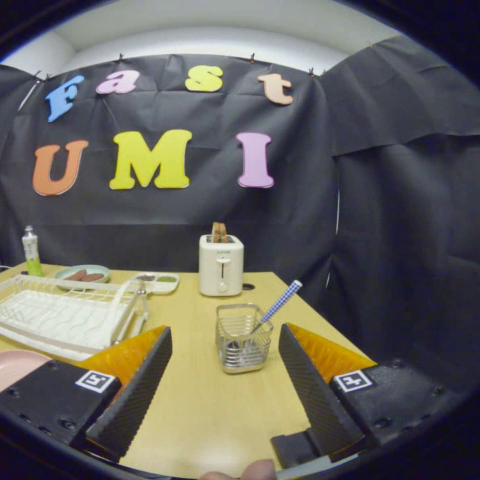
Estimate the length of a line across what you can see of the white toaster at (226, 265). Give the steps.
Real size ≈ 11.9 cm
Opposite edges: (199, 265), (243, 265)
Size in pixels = 243 - 199 = 44 px
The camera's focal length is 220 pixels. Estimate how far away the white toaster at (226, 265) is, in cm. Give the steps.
Distance = focal length · real size / size in pixels = 220 · 11.9 / 44 = 59.5 cm
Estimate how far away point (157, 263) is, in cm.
87.9
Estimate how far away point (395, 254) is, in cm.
59.9
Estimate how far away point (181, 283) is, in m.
0.70
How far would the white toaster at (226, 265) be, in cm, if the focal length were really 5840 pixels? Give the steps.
Distance = focal length · real size / size in pixels = 5840 · 11.9 / 44 = 1579.5 cm
